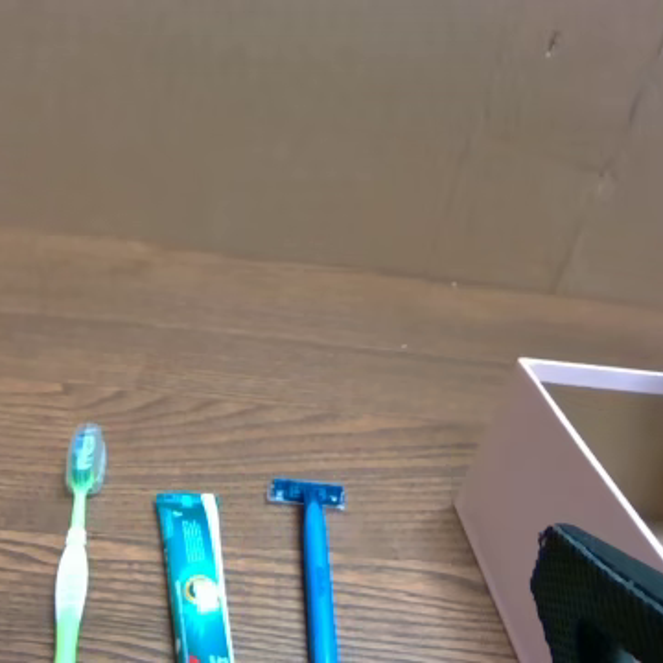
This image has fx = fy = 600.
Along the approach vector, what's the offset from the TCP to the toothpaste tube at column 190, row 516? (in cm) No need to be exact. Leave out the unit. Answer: 16
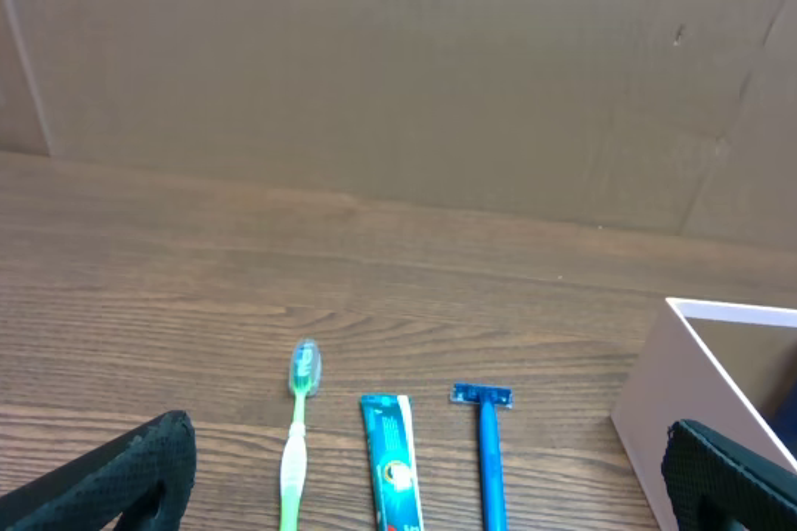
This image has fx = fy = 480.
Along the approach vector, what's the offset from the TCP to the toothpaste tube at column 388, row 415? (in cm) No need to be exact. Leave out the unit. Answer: 16
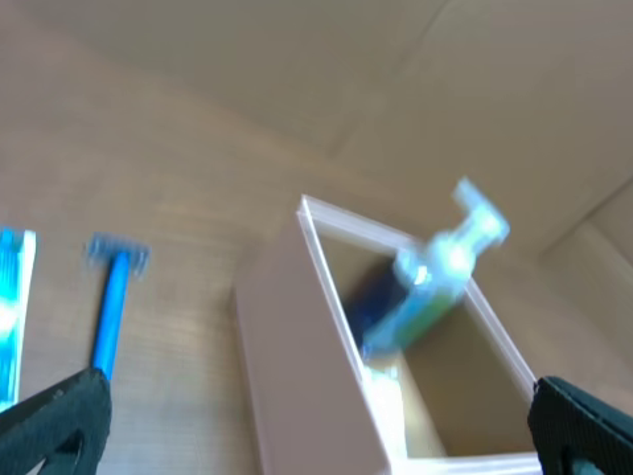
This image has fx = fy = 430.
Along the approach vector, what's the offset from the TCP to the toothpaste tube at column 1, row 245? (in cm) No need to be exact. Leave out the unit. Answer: 15
